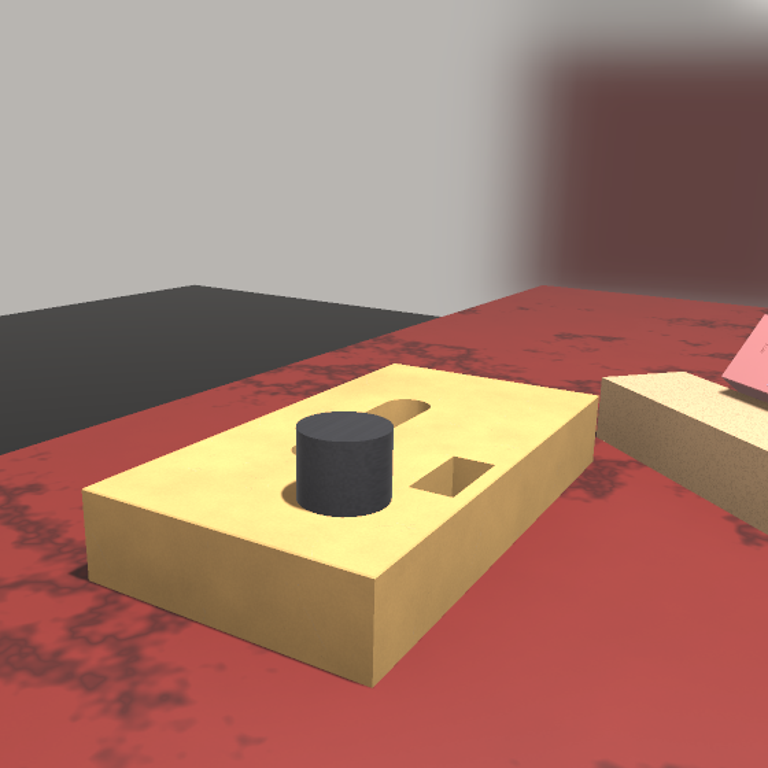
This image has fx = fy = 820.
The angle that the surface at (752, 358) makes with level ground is 55°.
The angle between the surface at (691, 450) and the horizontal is 90°.
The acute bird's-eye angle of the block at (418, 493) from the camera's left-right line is 60°.
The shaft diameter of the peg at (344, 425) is 1.3 inches.
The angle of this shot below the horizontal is 15°.
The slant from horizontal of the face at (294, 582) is 90°.
